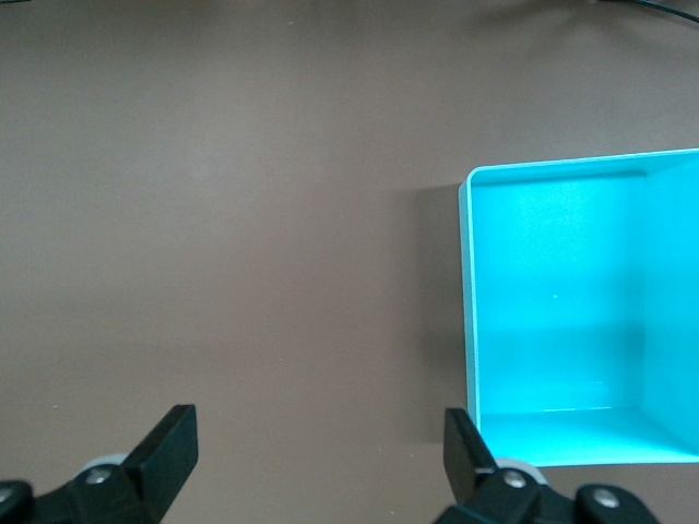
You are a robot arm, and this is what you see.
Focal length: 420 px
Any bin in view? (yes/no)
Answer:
Yes.
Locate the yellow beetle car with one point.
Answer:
Yellow beetle car not visible.
